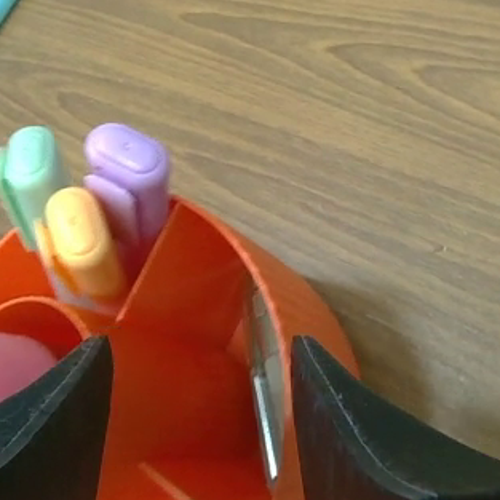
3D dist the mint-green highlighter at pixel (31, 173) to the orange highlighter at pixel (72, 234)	3 centimeters.
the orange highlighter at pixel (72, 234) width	2 centimeters.
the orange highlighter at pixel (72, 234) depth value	16 centimeters.
